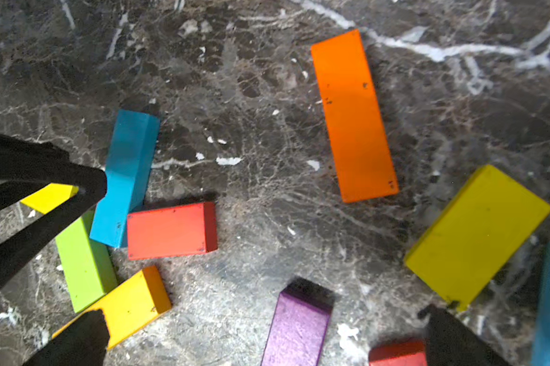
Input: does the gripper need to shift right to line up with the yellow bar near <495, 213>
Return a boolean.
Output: True
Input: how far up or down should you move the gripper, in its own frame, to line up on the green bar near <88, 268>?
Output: Go 8.5 cm down.
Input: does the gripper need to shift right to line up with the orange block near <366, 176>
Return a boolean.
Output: True
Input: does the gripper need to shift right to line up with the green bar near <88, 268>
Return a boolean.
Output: False
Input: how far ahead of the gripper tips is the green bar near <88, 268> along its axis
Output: About 10.1 cm.
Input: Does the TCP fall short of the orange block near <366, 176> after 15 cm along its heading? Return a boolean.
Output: False
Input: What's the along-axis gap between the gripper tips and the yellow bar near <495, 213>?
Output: Around 5.6 cm to go.
